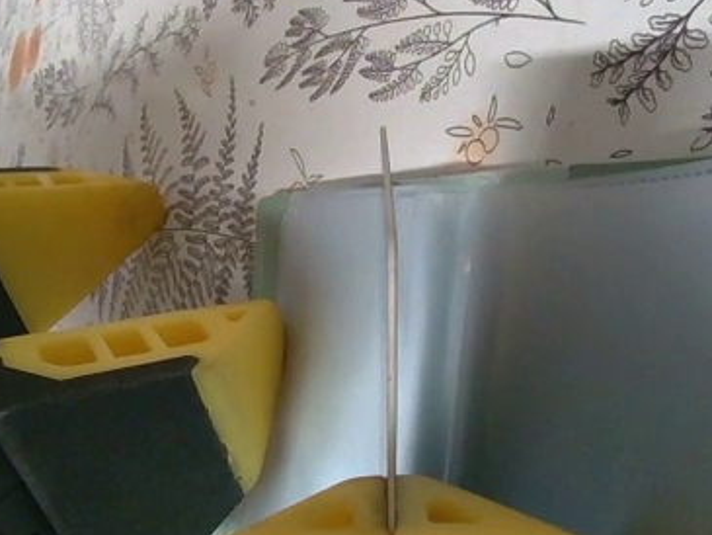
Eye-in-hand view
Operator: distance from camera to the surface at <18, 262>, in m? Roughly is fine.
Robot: 0.24
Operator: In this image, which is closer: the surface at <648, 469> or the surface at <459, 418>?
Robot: surface at <648, 469>
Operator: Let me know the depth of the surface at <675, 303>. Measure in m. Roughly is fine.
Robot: 0.10
